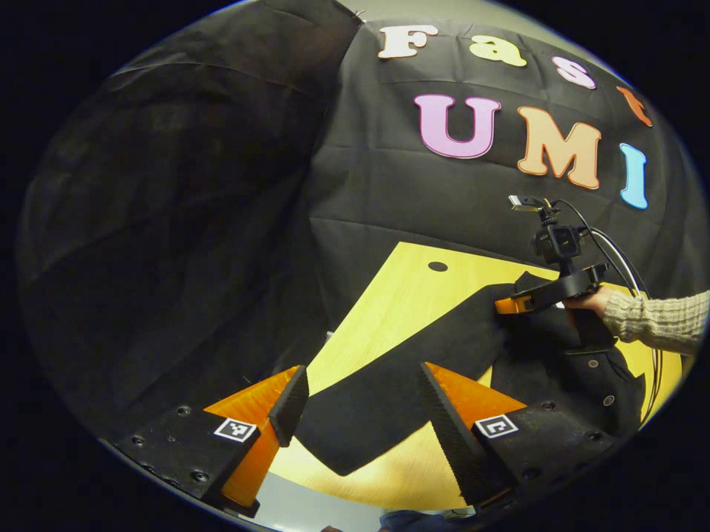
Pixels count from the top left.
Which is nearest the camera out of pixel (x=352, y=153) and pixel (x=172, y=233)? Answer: Pixel (x=172, y=233), by the look of it.
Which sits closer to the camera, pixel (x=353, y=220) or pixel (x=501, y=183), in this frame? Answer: Pixel (x=501, y=183) is nearer the lens.
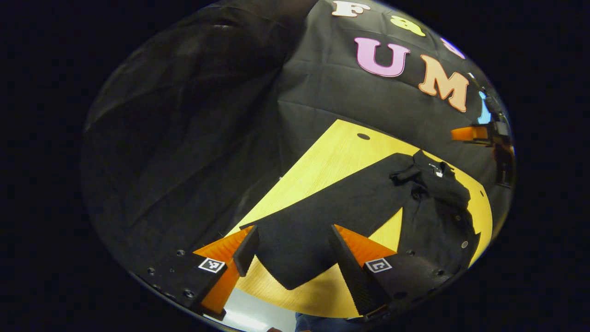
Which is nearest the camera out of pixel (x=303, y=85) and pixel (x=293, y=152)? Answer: Pixel (x=303, y=85), by the look of it.
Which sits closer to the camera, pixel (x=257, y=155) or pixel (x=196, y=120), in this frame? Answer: Pixel (x=196, y=120) is nearer the lens.
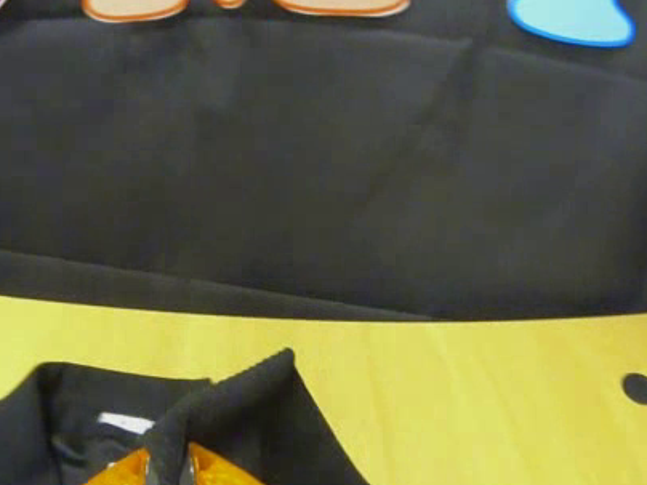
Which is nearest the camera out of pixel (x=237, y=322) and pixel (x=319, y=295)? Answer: Pixel (x=237, y=322), by the look of it.
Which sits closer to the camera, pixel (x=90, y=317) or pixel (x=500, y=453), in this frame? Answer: Pixel (x=500, y=453) is nearer the lens.
